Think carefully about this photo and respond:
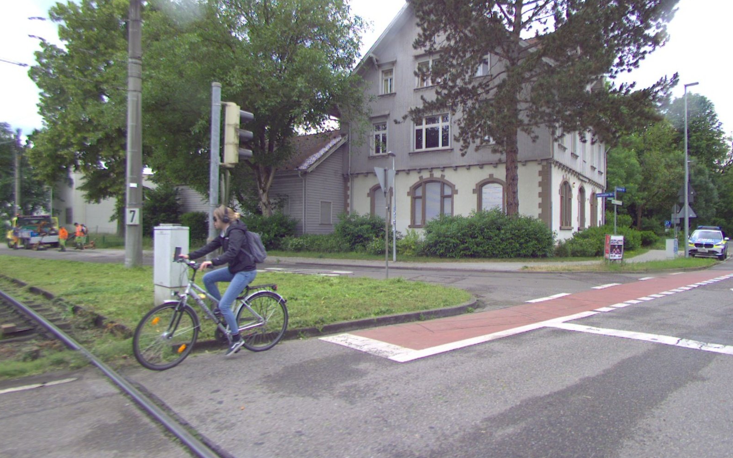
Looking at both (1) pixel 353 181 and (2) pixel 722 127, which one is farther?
(2) pixel 722 127

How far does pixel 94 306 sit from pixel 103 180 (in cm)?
3633

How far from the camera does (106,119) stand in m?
22.7

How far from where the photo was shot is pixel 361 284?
1048 centimetres

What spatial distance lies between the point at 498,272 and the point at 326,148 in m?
15.7

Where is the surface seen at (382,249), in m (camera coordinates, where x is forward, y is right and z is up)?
(21.58, 0.79, -0.94)

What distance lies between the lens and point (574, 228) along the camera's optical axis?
87.5 feet

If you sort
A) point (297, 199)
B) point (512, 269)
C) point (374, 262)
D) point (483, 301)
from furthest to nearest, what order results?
point (297, 199) > point (374, 262) > point (512, 269) > point (483, 301)

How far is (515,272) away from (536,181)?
8.68 meters

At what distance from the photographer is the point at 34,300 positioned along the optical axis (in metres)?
10.8

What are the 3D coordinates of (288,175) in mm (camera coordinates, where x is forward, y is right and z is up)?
(28130, -4673, 3112)

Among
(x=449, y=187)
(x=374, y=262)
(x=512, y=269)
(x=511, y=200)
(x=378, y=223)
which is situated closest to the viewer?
(x=512, y=269)

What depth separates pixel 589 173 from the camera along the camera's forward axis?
2972cm

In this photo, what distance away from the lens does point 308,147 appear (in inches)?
1183

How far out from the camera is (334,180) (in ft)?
96.2

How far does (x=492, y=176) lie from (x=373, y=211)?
798 centimetres

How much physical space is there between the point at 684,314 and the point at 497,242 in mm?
12027

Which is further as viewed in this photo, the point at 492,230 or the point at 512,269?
the point at 492,230

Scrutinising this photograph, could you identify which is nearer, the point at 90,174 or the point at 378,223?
the point at 378,223

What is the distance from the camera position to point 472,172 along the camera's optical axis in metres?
24.7

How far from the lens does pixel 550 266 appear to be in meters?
16.4

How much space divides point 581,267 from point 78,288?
1529 cm

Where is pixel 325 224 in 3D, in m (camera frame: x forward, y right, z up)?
(28.61, -2.49, 0.24)
